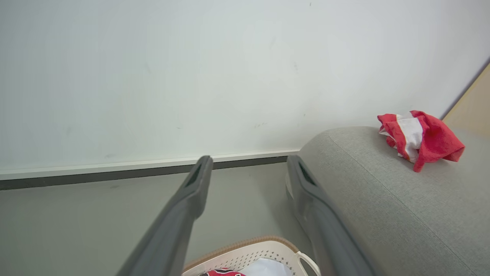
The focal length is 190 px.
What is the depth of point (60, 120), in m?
0.466
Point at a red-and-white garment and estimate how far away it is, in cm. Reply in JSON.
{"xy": [424, 141], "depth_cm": 39.8}
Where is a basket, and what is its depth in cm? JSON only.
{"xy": [235, 256], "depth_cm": 41.9}
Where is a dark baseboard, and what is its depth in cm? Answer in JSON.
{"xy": [104, 177], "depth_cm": 60.9}
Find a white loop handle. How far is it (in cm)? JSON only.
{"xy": [301, 256], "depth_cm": 40.3}
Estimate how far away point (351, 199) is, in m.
0.418
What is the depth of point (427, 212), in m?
0.332
